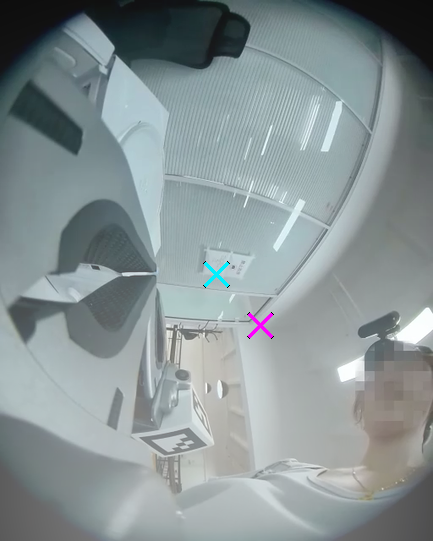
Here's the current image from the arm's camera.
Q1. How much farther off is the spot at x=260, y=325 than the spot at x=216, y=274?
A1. 0.97 m

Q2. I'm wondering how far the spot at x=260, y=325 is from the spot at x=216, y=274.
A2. 1.63 m

